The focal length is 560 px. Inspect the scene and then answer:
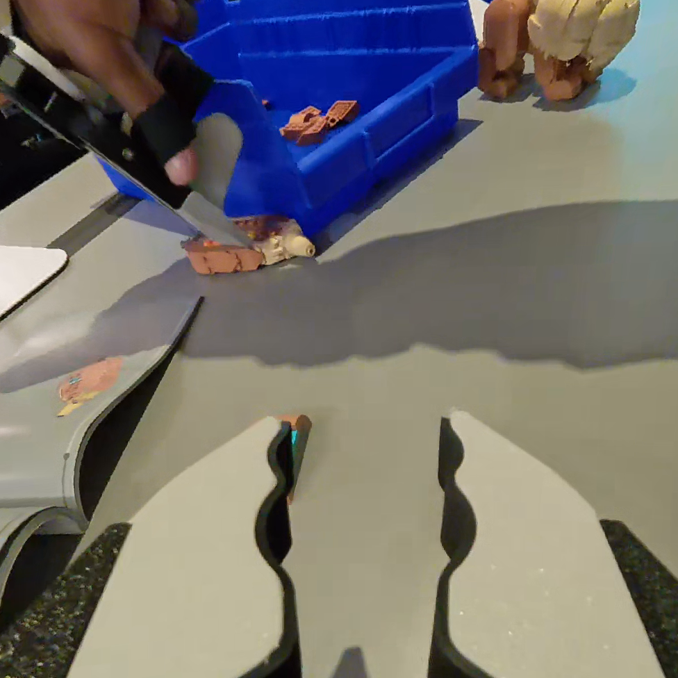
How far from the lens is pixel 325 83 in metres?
0.596

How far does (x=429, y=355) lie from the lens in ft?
0.945

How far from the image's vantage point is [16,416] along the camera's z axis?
0.302 m

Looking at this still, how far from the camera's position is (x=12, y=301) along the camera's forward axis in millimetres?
460

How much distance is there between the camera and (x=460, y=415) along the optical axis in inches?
4.78

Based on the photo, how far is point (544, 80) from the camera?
48.8 cm

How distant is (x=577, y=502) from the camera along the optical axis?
9.1 centimetres

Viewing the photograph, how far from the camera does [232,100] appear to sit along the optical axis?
36.2 cm

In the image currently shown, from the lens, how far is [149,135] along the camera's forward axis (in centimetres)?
31.6
